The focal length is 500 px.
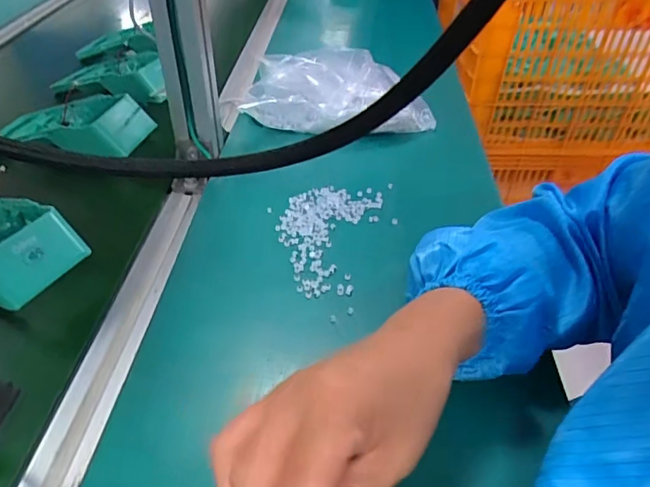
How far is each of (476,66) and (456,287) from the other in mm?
879

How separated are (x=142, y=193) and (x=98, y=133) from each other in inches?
2.99

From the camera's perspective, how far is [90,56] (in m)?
0.79

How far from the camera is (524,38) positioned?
1061mm

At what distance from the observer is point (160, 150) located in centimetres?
60.1

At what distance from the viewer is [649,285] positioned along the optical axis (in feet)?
0.93

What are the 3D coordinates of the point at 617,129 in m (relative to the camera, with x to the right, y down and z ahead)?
(0.687, -0.268, 1.194)

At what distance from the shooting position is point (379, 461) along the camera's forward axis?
227 millimetres

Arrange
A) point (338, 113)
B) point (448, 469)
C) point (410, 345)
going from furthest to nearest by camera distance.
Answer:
1. point (338, 113)
2. point (448, 469)
3. point (410, 345)

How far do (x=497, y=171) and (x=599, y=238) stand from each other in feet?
3.23

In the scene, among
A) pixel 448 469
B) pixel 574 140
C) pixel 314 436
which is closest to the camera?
pixel 314 436

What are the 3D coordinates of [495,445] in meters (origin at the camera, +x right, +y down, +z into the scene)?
(0.104, 0.124, 0.309)

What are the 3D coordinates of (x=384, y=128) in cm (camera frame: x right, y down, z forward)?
(7.1, -13.7, 59.8)

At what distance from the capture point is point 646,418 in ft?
0.70

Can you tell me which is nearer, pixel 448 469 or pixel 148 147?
pixel 448 469

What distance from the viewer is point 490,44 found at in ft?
3.37

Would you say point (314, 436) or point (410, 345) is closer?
point (314, 436)

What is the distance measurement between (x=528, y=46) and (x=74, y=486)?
3.721 ft

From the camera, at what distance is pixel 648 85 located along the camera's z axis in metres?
1.13

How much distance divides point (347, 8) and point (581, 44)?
506mm

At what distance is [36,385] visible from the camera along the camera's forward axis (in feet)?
1.15

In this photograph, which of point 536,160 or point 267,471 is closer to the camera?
point 267,471

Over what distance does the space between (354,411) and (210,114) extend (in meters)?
0.38
